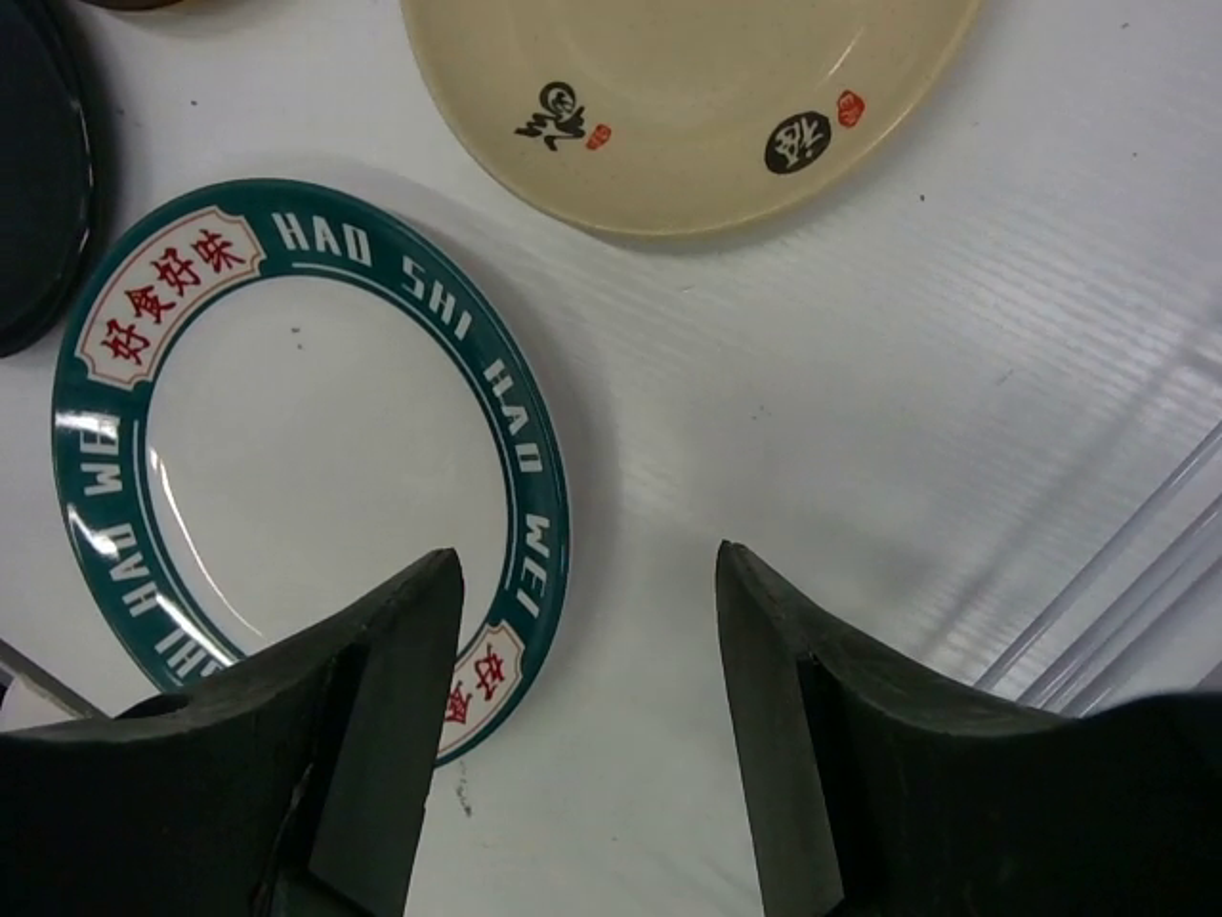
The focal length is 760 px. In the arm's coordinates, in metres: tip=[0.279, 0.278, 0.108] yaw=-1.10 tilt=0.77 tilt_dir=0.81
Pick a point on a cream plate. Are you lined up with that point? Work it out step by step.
Cream plate: pixel (631, 115)
Where the gripper would land if lowered vertically: (683, 488)
Gap right in the image ≈ -0.012 m
Gap up in the image ≈ 0.104 m
Image right, in the arm's axes = (cos(yaw), sin(yaw)) = (cos(-1.10), sin(-1.10)) = (0.454, -0.891)
Image up, in the arm's axes = (-sin(yaw), cos(yaw)) = (0.891, 0.454)
Move = gap right · image right + gap up · image up = -0.012 · (0.454, -0.891) + 0.104 · (0.891, 0.454) = (0.087, 0.058) m
Goal = tip + move = (0.279, 0.278) + (0.087, 0.058) = (0.366, 0.336) m
Distance to move = √(0.087² + 0.058²) = 0.105 m
Lined up (within 0.02 m)? 0.105 ≥ 0.02, so no
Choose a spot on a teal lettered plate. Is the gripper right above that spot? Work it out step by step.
Teal lettered plate: pixel (298, 409)
Where the gripper would land if lowered vertically: (683, 488)
Gap right in the image ≈ -0.134 m
Gap up in the image ≈ 0.022 m
Image right, in the arm's axes = (cos(yaw), sin(yaw)) = (cos(-1.10), sin(-1.10)) = (0.454, -0.891)
Image up, in the arm's axes = (-sin(yaw), cos(yaw)) = (0.891, 0.454)
Move = gap right · image right + gap up · image up = -0.134 · (0.454, -0.891) + 0.022 · (0.891, 0.454) = (-0.041, 0.129) m
Goal = tip + move = (0.279, 0.278) + (-0.041, 0.129) = (0.238, 0.407) m
Distance to move = √((-0.041)² + 0.129²) = 0.135 m
Lined up (within 0.02 m)? 0.135 ≥ 0.02, so no
